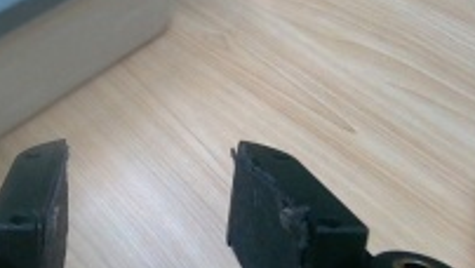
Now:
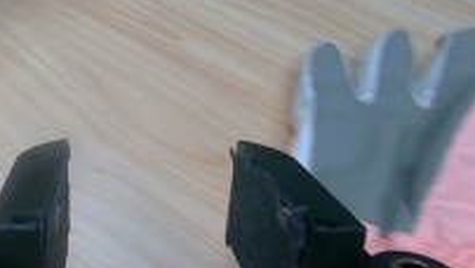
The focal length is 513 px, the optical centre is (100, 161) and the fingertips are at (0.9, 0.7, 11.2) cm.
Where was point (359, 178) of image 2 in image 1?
out of view
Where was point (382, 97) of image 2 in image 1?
out of view
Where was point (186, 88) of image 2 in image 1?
[364, 194]
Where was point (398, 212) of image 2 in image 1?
out of view
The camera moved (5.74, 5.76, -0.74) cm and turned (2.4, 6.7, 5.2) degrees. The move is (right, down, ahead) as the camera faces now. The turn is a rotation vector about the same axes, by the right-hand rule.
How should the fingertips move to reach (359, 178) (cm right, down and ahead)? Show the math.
Same point in image 1: out of view, so can't triangulate
Depth by eye: about 20.0 cm
Right of the camera = (x - centre x) * depth / focal length = (359 - 100) * 20.0 / 513 = 10.1 cm
Down from the camera = (y - centre y) * depth / focal length = (178 - 161) * 20.0 / 513 = 0.7 cm
From the fingertips = (right, down, depth) - fingertips = (10.1, 0.7, 20.0) - (0.9, 0.7, 11.2) = (9.2, 0.0, 8.8) cm
Between the fingers? no
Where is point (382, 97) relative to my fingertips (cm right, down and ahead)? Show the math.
Same point in image 1: out of view, so can't triangulate
Depth by eye: about 23.5 cm
Right of the camera = (x - centre x) * depth / focal length = (382 - 100) * 23.5 / 513 = 12.9 cm
Down from the camera = (y - centre y) * depth / focal length = (97 - 161) * 23.5 / 513 = -2.9 cm
From the fingertips = (right, down, depth) - fingertips = (12.9, -2.9, 23.5) - (0.9, 0.7, 11.2) = (12.0, -3.6, 12.3) cm
Between the fingers? no
